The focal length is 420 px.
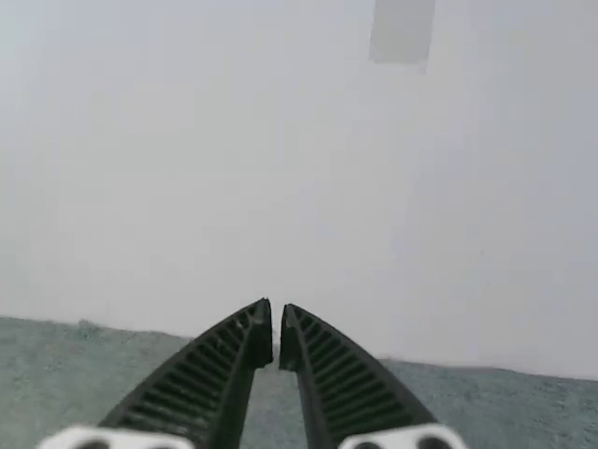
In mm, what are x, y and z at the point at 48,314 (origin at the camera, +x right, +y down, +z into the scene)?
(-360, 124, 584)

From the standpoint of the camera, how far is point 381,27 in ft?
1.279

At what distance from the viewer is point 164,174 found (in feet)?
1.584

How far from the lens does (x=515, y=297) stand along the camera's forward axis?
0.418 meters

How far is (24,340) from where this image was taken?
1.794 feet

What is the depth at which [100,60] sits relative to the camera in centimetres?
46.6

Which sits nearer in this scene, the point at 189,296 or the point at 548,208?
the point at 548,208

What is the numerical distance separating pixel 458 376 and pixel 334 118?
0.301 metres

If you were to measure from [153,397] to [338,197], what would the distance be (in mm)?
365

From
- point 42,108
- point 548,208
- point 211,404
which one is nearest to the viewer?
point 211,404

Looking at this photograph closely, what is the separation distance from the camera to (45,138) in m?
0.505

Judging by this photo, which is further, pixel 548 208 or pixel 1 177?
pixel 1 177

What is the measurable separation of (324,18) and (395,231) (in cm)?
21.8

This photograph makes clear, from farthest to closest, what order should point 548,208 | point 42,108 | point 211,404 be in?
point 42,108, point 548,208, point 211,404

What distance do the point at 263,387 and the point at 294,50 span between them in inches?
13.60

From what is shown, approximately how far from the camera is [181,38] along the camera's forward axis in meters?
0.442

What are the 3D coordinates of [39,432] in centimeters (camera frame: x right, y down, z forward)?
(-24.8, 19.1, 38.6)

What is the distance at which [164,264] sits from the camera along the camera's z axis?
0.514 m

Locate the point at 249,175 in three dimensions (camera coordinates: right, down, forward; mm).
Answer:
(-66, -54, 459)

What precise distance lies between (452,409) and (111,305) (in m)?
0.427

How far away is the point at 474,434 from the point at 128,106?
0.480 m

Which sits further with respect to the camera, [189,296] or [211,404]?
[189,296]

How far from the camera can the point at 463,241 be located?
417 millimetres
